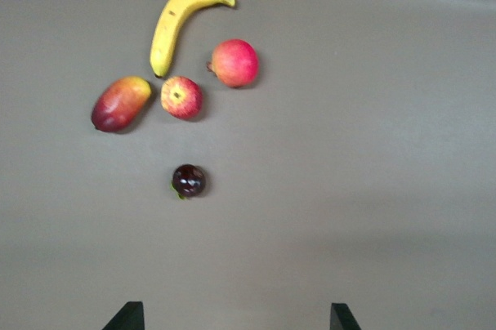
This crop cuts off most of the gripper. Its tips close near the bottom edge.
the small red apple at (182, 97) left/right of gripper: left
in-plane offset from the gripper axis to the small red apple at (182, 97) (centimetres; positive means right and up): (-11.3, 19.9)
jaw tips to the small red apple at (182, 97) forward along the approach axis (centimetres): 37.8
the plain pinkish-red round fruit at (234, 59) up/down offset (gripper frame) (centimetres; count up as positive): 25.7
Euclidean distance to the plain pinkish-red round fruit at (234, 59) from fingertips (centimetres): 44.9
